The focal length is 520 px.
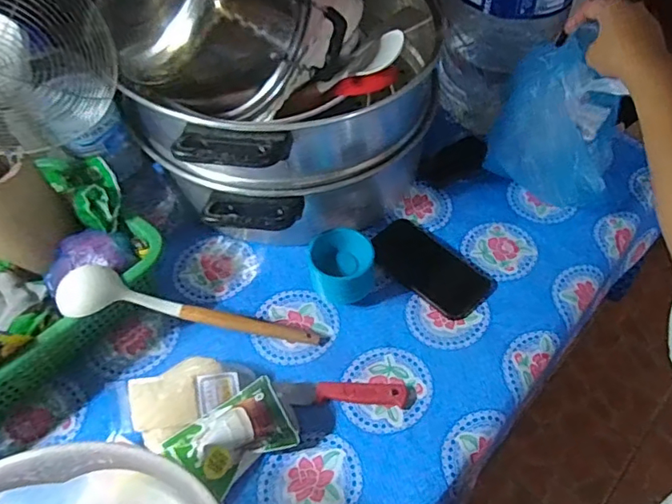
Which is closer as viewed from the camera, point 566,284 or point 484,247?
point 566,284

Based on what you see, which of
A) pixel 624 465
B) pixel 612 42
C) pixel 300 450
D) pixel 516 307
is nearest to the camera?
pixel 612 42

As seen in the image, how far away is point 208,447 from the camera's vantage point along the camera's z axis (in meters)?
0.511

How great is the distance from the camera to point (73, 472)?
17.90 inches

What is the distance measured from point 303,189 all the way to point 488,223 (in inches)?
10.24

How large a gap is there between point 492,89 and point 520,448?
987mm

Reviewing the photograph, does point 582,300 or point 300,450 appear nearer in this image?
point 300,450

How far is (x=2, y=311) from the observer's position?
1.942ft

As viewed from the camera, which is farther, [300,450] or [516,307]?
[516,307]

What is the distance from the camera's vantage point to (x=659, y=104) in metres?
0.421

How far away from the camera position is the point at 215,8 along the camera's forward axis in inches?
19.92

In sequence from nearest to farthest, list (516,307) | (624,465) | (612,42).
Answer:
(612,42)
(516,307)
(624,465)

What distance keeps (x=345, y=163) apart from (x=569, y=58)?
0.295 m

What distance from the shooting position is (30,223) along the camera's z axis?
1.963ft

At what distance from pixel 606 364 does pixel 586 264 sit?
0.883 meters

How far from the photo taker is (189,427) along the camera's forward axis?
54.1 cm

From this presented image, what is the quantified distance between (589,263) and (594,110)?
190mm

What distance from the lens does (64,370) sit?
620 millimetres

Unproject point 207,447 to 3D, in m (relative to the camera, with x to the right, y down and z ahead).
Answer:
(-0.115, 0.183, 0.510)

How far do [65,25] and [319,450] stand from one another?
0.508 meters

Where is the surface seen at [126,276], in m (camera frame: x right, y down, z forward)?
(-0.212, 0.027, 0.598)

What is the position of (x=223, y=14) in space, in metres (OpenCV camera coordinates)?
(-0.097, -0.215, 0.510)

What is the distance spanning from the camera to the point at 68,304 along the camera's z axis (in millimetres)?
566
